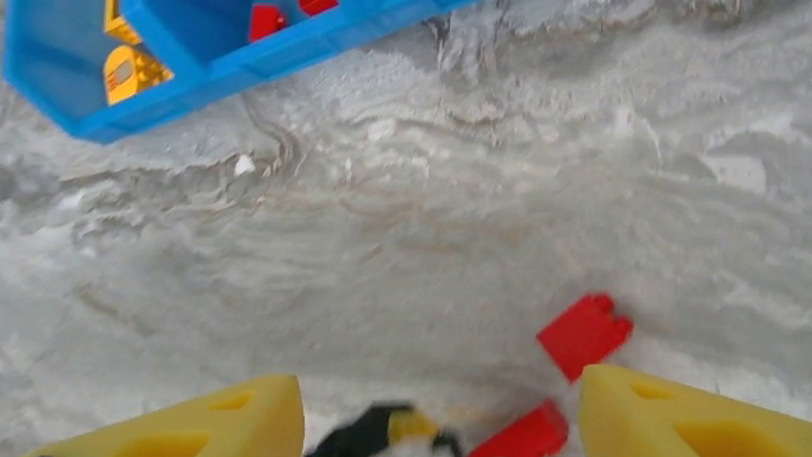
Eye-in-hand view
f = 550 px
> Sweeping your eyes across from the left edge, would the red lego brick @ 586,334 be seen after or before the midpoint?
after
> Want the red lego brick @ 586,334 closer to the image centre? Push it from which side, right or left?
right
